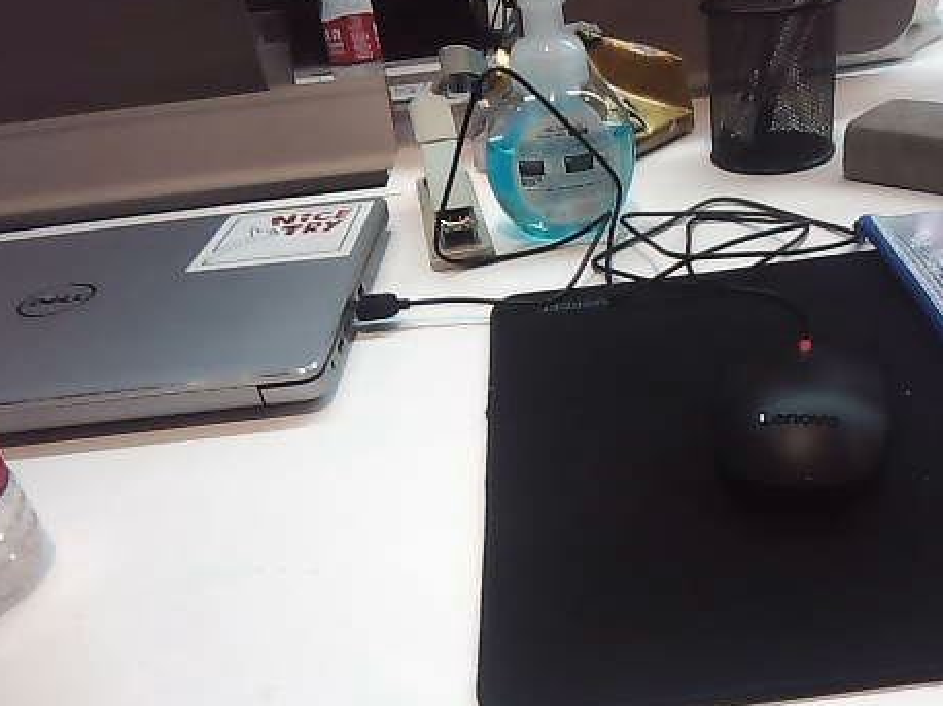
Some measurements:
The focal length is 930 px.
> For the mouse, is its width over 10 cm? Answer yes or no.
no
